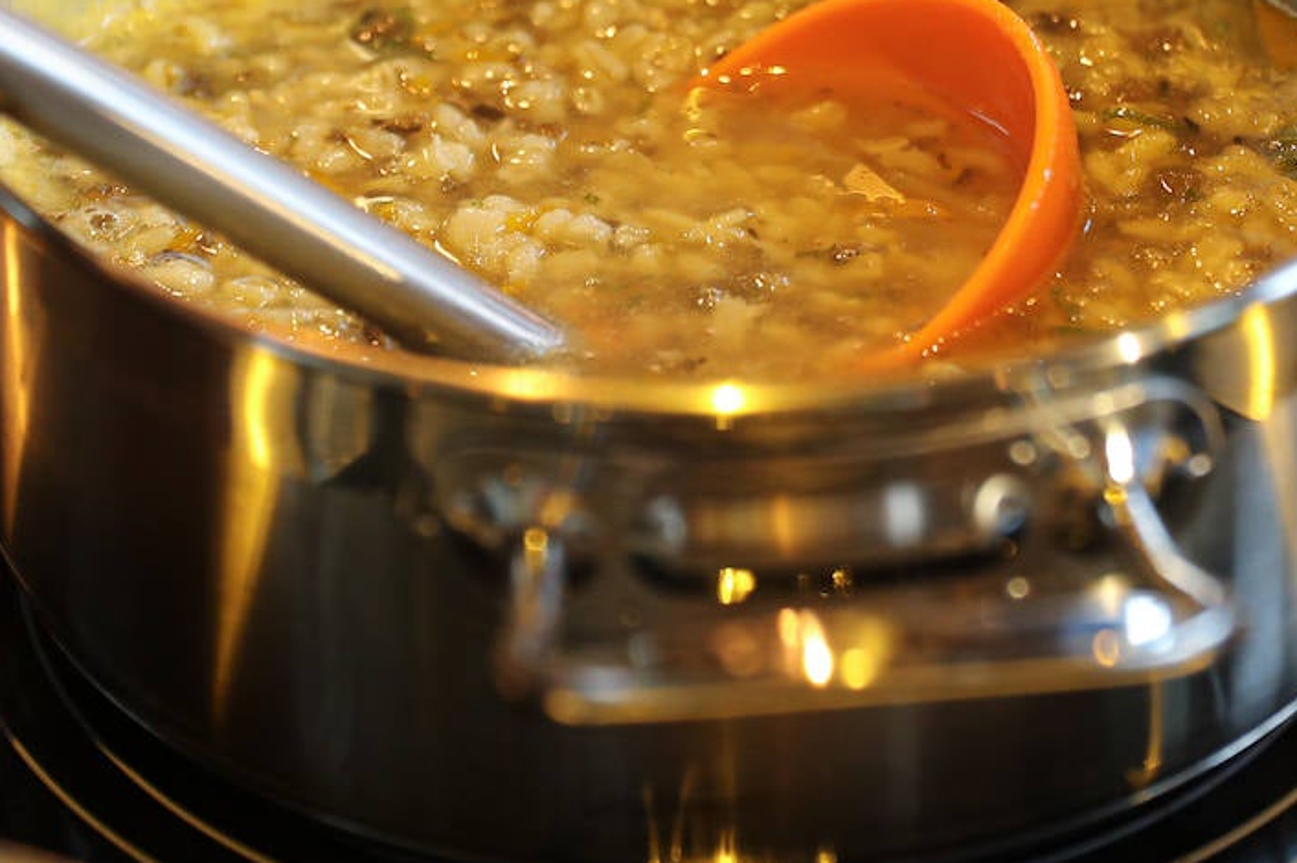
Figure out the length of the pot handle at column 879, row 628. 0.097m
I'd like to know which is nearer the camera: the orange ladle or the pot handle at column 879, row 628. The pot handle
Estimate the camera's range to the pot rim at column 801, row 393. 0.490m
